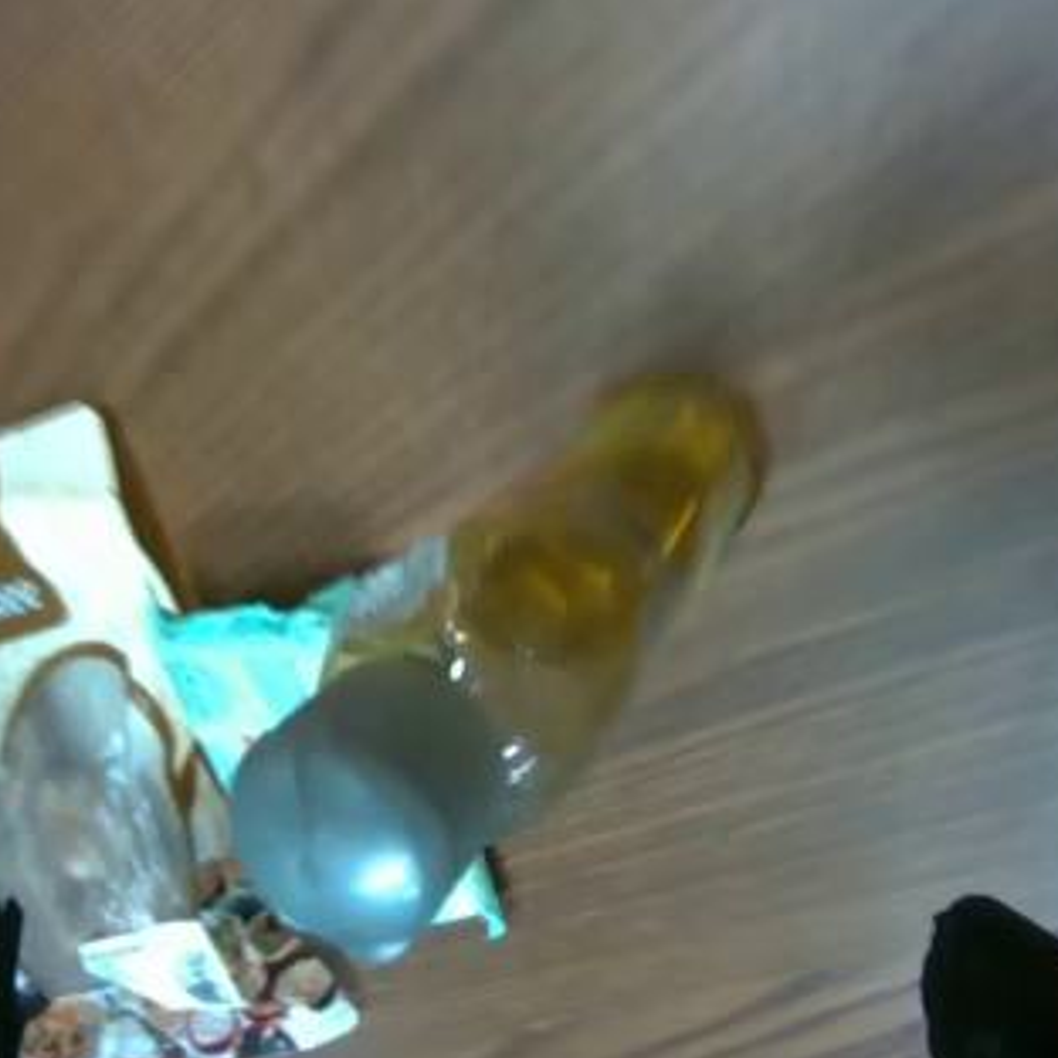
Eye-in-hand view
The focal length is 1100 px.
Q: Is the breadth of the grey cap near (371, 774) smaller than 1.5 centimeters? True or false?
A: False.
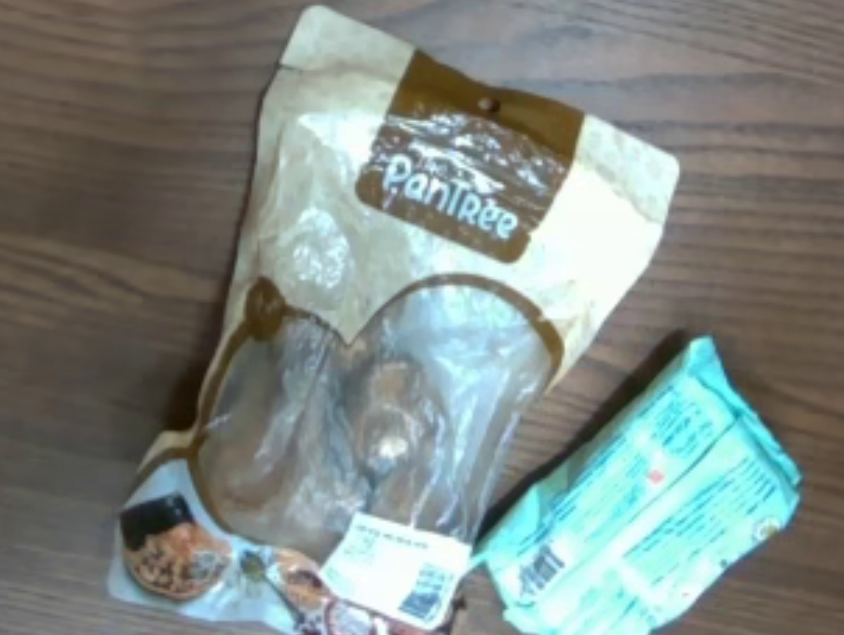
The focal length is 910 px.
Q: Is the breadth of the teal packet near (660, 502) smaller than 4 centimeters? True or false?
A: False.
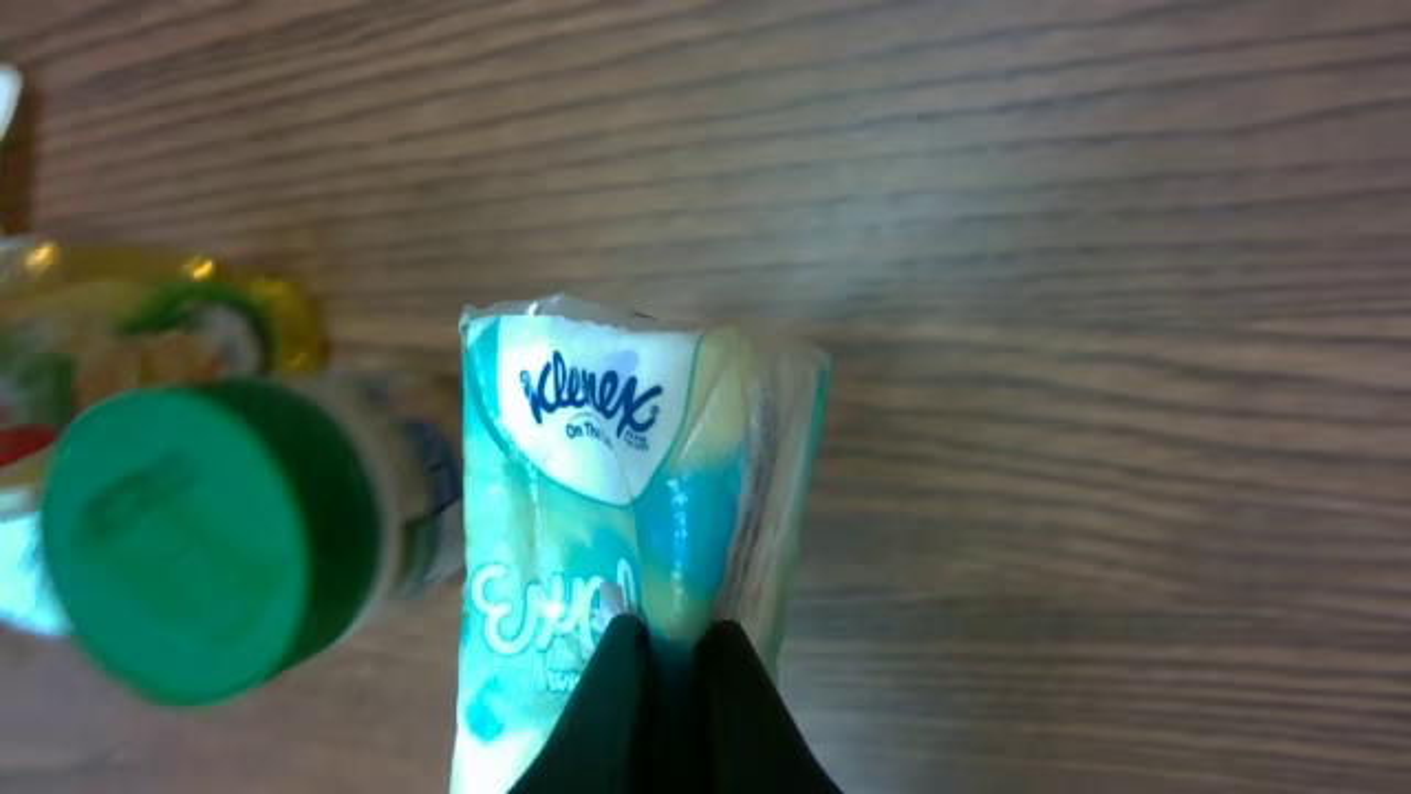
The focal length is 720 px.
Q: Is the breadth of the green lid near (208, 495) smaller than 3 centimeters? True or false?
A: False.
